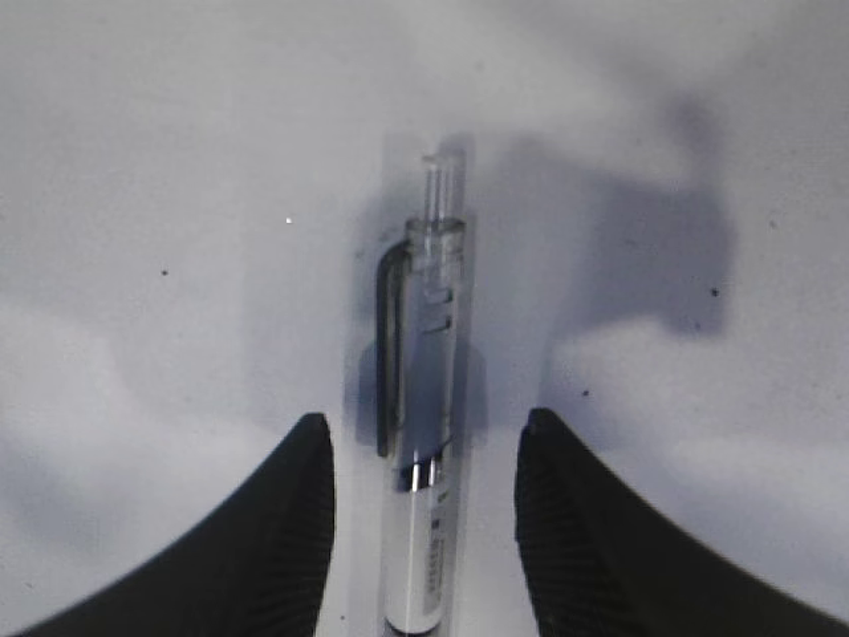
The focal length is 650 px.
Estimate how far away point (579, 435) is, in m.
0.130
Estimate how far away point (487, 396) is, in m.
0.129
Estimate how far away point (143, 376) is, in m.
0.134
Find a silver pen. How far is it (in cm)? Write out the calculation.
Position in the image: (419, 272)
Opposite edges: (379, 393), (452, 395)
Span in pixels = √((452 − 379)² + (395 − 393)²) = 73 px
Real span ≈ 1.4 cm
Depth = focal length × real span ÷ span in pixels = 650 × 1.4 ÷ 73 = 12.5 cm
